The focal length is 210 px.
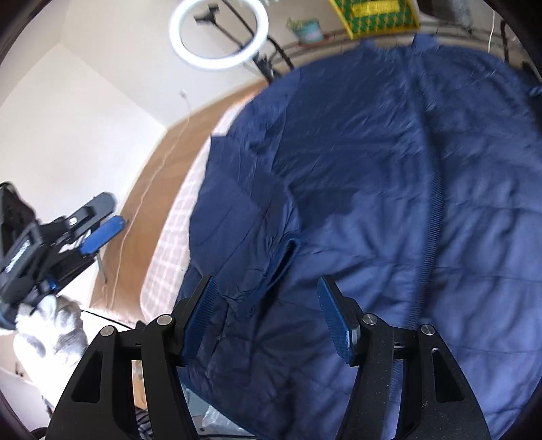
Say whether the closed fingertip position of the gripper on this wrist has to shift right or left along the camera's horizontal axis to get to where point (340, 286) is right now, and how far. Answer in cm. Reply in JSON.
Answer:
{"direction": "right", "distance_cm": 5.1}

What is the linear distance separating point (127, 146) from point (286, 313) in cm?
278.2

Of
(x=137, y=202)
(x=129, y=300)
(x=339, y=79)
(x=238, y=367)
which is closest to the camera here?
(x=238, y=367)

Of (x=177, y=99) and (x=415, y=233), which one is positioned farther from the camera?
(x=177, y=99)

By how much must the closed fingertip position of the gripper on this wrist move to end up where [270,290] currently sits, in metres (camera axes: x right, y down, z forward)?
(0.001, 0.021, 0.045)

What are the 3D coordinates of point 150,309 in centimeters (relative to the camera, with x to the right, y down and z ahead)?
(-23.2, 16.9, 34.3)

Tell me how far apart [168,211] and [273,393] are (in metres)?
1.232

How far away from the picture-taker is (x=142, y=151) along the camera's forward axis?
2199 mm

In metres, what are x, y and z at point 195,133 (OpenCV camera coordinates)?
(-0.607, -0.764, 1.558)

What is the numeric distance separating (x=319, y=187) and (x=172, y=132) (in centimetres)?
248.9

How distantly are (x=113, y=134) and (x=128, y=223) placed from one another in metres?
1.254

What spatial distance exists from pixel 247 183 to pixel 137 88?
101.22 inches

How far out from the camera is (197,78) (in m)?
1.484

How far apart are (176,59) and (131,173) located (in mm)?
1497

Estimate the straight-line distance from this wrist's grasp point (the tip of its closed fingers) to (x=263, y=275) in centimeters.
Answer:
5.8

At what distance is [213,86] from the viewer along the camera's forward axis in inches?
61.27

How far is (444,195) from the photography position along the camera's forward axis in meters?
0.117

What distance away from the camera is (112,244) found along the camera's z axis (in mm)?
1738

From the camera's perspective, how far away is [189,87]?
1601 millimetres

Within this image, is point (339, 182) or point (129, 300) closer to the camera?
point (339, 182)

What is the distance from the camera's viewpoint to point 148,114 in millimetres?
2128

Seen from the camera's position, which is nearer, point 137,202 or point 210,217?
point 210,217

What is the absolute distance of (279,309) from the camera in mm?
158

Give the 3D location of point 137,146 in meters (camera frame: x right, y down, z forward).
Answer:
(-1.650, -0.993, 2.137)

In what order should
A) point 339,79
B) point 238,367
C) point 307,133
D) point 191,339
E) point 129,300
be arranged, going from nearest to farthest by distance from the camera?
1. point 191,339
2. point 238,367
3. point 307,133
4. point 339,79
5. point 129,300

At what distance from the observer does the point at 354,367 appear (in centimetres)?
10.2

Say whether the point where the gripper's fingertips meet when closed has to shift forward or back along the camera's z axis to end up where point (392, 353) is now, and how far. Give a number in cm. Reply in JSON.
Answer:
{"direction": "back", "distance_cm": 8.0}
